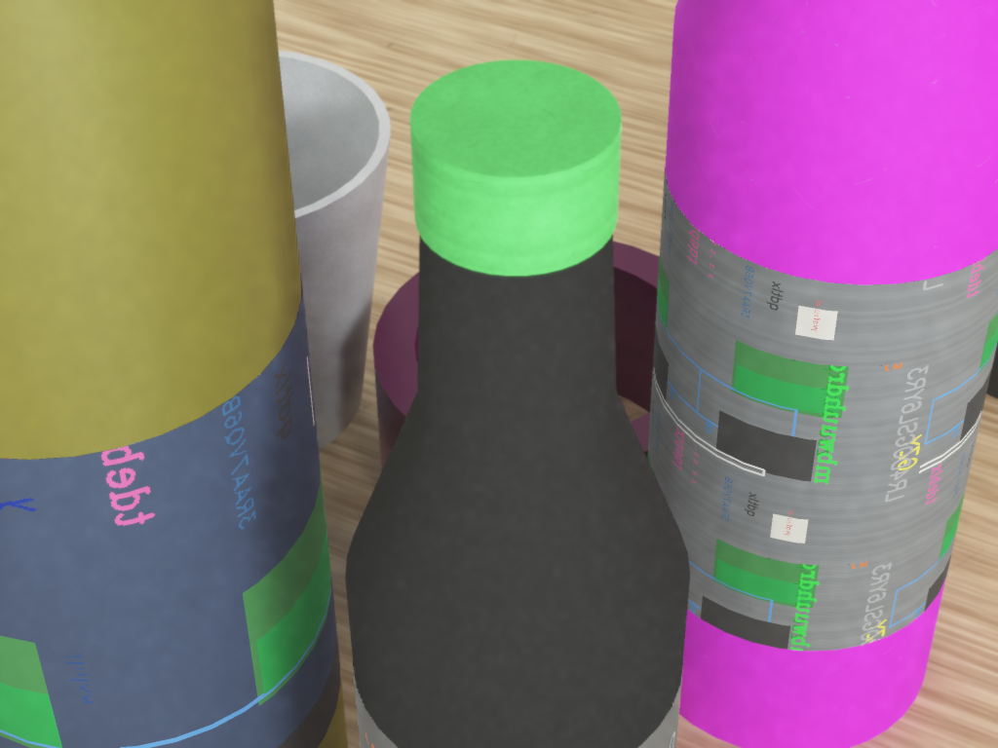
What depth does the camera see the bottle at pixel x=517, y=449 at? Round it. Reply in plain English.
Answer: In this image, the depth of the bottle at pixel x=517, y=449 is roughly 29 cm.
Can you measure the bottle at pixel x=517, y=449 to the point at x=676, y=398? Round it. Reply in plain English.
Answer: The Euclidean distance from the bottle at pixel x=517, y=449 to the point at x=676, y=398 measures 14 cm.
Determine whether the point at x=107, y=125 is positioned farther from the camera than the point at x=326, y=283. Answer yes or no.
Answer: no
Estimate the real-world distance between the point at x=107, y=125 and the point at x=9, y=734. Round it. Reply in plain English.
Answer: The distance of the point at x=107, y=125 from the point at x=9, y=734 is about 15 cm.
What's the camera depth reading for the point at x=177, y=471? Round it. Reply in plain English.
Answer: The point at x=177, y=471 appears at a camera distance of 34 cm.
